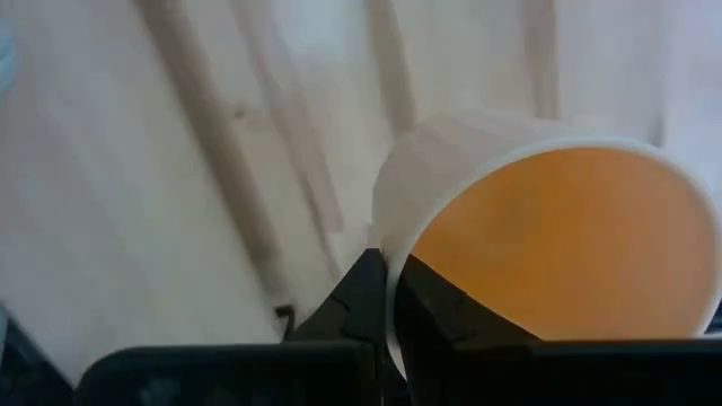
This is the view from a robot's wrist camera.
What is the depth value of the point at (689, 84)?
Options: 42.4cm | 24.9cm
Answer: 24.9cm
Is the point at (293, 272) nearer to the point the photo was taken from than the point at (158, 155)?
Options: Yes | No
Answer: No
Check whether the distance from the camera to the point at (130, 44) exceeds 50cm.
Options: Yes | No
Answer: No
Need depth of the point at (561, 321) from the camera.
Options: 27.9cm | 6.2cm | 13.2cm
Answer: 13.2cm
